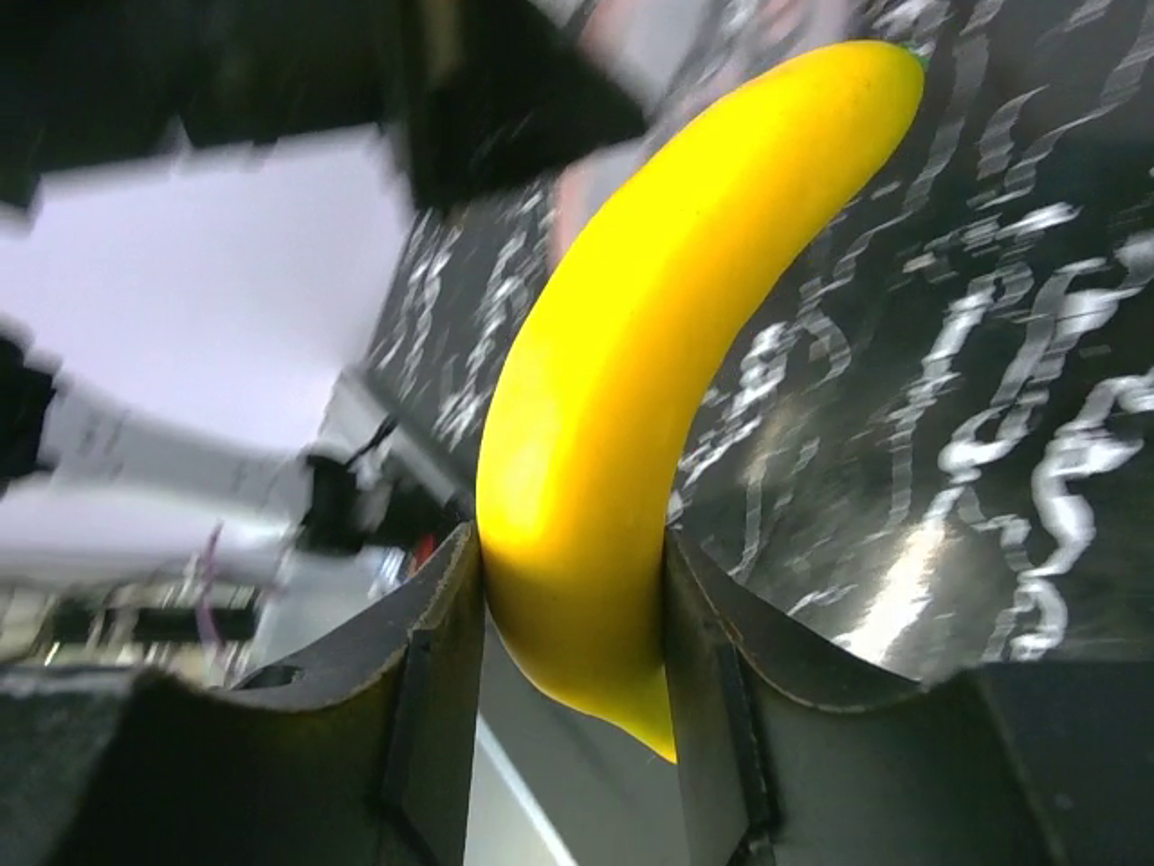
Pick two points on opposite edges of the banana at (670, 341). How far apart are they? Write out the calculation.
True span ~ 12.9 cm
Opposite edges: (541, 692), (772, 68)
Span in pixels = sqrt((772 - 541)**2 + (692 - 68)**2) = 665 px
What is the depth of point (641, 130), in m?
0.255
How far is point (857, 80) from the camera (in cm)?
13.3
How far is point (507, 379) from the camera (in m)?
0.127
